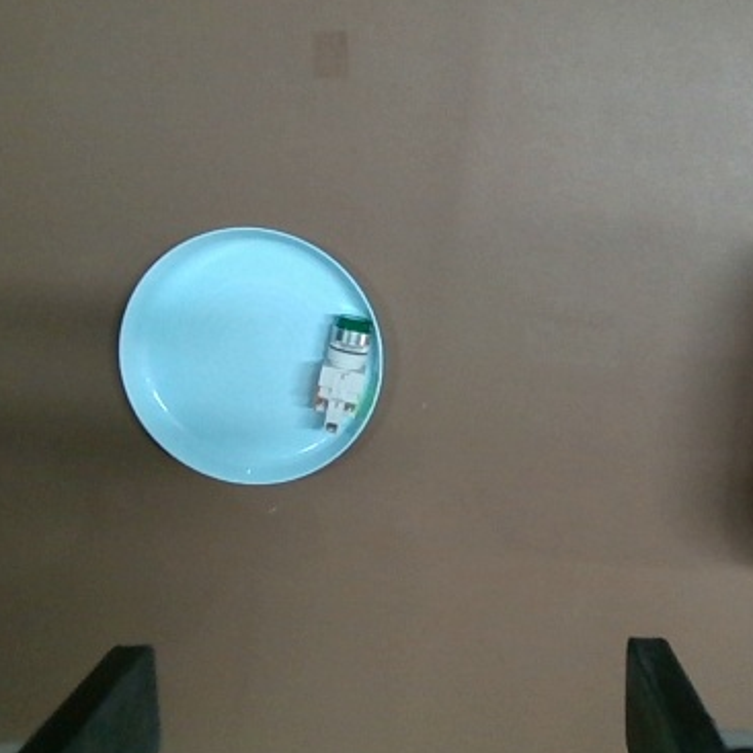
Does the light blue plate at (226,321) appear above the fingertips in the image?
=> Yes.
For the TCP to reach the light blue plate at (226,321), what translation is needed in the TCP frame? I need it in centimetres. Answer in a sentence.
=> Go 14.7 cm to the left, 5.4 cm up and 41.0 cm forward.
